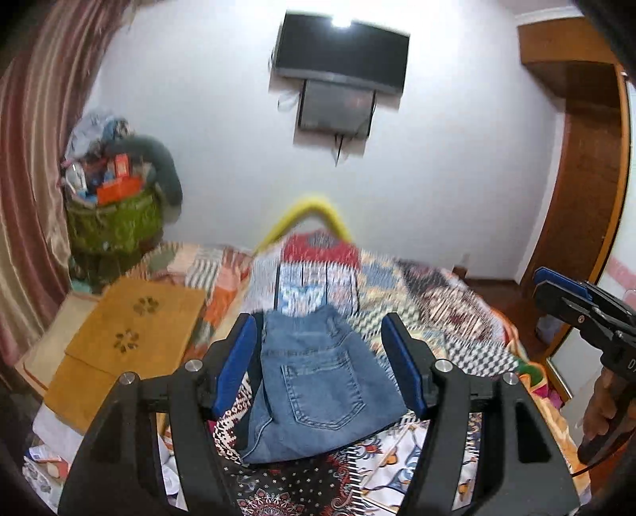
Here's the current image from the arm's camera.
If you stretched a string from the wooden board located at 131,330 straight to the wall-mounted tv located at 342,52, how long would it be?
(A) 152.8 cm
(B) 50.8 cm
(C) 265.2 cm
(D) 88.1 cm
(A)
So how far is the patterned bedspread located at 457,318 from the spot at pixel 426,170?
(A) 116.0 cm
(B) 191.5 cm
(A)
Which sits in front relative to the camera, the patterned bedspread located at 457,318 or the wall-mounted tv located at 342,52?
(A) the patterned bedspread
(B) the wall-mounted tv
(A)
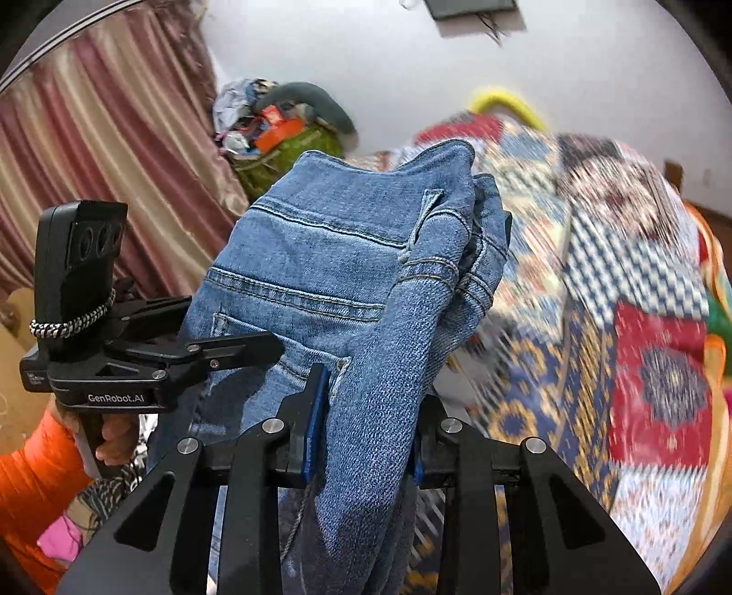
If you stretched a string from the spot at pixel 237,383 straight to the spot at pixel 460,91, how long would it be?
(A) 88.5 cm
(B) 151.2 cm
(B)
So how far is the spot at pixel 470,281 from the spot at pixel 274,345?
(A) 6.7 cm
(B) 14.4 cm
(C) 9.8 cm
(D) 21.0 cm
(C)
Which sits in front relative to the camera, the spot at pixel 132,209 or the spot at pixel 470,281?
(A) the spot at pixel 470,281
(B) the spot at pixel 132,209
(A)
